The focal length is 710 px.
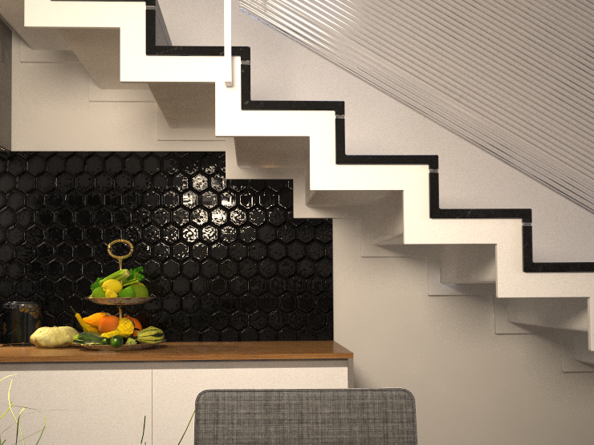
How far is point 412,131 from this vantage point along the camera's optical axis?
3.19 m

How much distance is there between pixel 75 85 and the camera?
10.2 ft

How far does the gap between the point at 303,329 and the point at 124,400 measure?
91 centimetres

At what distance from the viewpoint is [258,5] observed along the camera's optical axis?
2.22m

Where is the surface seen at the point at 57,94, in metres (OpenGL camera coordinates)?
(-1.04, 0.56, -3.10)

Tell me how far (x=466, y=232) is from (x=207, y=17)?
1611 millimetres

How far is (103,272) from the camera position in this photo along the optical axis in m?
3.03

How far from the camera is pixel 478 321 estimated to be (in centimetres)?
313

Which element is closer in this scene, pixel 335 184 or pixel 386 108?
pixel 335 184

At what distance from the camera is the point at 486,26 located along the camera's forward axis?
2.26m

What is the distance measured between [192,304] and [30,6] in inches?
53.4

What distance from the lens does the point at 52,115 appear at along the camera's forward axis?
3091 mm

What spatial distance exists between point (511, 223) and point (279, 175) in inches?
45.3

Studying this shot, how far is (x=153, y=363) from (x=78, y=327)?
0.71 metres

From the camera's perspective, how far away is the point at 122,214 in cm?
305

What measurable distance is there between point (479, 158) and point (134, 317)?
1.67 m

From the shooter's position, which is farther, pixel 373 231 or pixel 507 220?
pixel 373 231

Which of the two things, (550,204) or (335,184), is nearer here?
(335,184)

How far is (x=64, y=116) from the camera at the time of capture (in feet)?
10.2

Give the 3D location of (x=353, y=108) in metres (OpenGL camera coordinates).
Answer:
(0.25, 0.50, -3.18)

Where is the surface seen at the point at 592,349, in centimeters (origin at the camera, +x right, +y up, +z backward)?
(93, -40, -224)
